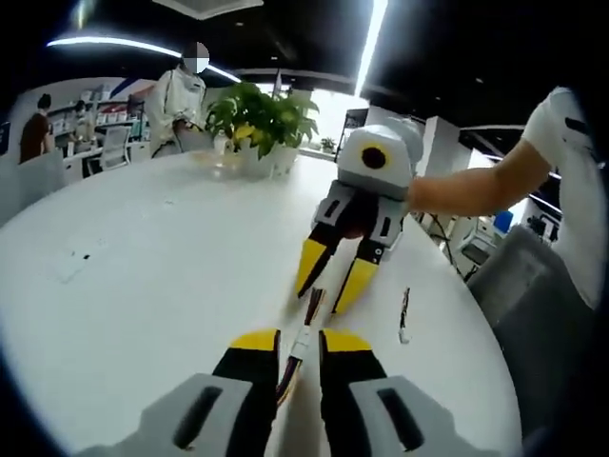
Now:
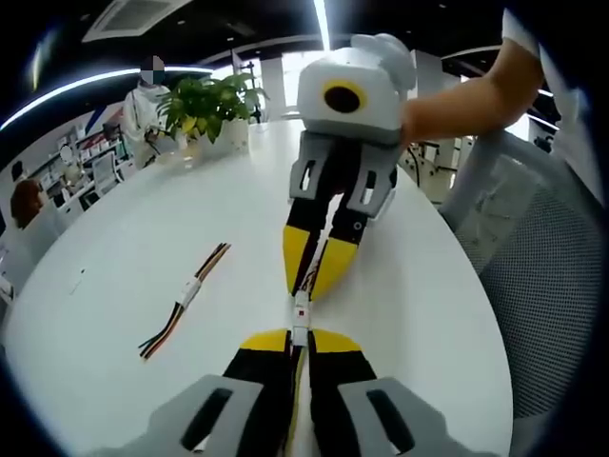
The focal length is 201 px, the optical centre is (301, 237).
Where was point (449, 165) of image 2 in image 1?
[443, 234]
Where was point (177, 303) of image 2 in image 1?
[292, 356]
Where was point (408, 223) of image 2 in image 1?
[453, 293]
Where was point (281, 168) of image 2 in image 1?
hidden
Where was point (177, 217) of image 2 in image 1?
[233, 234]
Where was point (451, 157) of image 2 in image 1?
[446, 227]
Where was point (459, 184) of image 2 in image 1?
[488, 266]
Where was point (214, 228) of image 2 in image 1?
[294, 265]
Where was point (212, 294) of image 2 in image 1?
hidden
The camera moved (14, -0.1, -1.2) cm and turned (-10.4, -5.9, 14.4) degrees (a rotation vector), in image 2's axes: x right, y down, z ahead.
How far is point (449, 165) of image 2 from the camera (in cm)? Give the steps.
In image 1: (443, 234)
Lens distortion: too large to triangulate
Depth by eye ≈ 278.0 cm
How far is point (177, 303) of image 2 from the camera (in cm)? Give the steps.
In image 1: (292, 356)
Lens distortion: too large to triangulate
Depth by eye ≈ 15.2 cm
